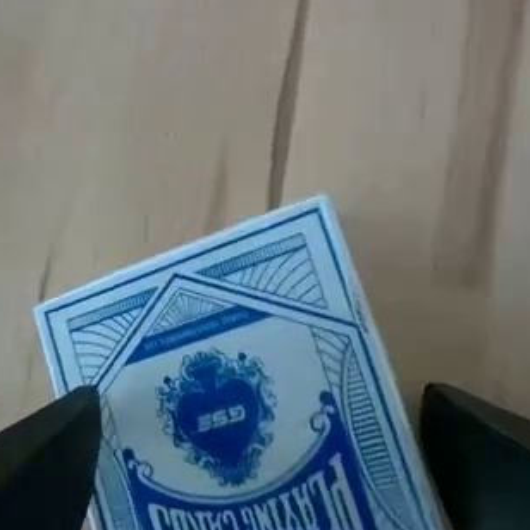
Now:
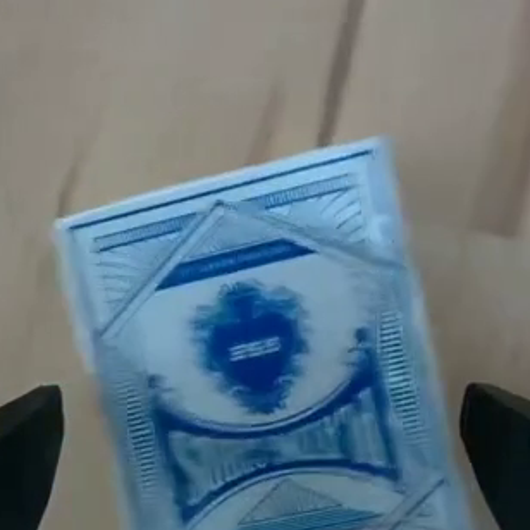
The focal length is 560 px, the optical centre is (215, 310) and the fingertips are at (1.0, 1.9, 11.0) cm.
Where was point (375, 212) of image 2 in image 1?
[328, 270]
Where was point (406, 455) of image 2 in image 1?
[386, 526]
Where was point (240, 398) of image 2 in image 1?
[210, 469]
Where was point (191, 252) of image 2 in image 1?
[154, 325]
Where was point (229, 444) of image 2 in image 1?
[204, 518]
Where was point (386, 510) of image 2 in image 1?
out of view
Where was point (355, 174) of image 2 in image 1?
[303, 234]
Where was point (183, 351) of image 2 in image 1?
[153, 424]
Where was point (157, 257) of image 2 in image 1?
[124, 333]
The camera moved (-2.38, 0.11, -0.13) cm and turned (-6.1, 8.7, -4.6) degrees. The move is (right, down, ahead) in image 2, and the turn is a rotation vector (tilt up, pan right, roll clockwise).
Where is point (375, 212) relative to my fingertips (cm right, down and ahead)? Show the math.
Match in image 1: (328, 270)
Lens distortion: small
Corrected for the turn = (328, 270) rotated by (6.1, -8.7, 4.6) degrees = (248, 216)
Parallax in x = 248 - 375 = -127 px
Pixels from centre = 248 - 215 = 33 px
Depth = (focal length * move right - pixels from centre * move ahead) / parallax = (560 * (-2.38) - 33 * (-0.13)) / (-127) = (-1332.8 - (-4.29)) / (-127) = -1328.51 / (-127) = 10.5 cm
Right of the camera = (x - centre x) * depth / focal length = (375 - 215) * 10.5 / 560 = 3.0 cm
Down from the camera = (y - centre y) * depth / focal length = (212 - 310) * 10.5 / 560 = -1.8 cm
From the fingertips = (right, down, depth) - fingertips = (3.0, -1.8, 10.5) - (1.0, 1.9, 11.0) = (2.0, -3.7, -0.5) cm
Would closing now pinch that exact spot? no
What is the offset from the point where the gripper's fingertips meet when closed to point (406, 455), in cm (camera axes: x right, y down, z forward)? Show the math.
Match in image 1: (386, 526)
Lens distortion: small
Corrected for the turn = (386, 526) rotated by (6.1, -8.7, 4.6) degrees = (278, 463)
Parallax in x = 278 - 406 = -128 px
Pixels from centre = 278 - 215 = 63 px
Depth = (focal length * move right - pixels from centre * move ahead) / parallax = (560 * (-2.38) - 63 * (-0.13)) / (-128) = (-1332.8 - (-8.19)) / (-128) = -1324.61 / (-128) = 10.3 cm
Right of the camera = (x - centre x) * depth / focal length = (406 - 215) * 10.3 / 560 = 3.5 cm
Down from the camera = (y - centre y) * depth / focal length = (455 - 310) * 10.3 / 560 = 2.7 cm
From the fingertips = (right, down, depth) - fingertips = (3.5, 2.7, 10.3) - (1.0, 1.9, 11.0) = (2.5, 0.8, -0.7) cm
Would closing now pinch that exact spot? maybe
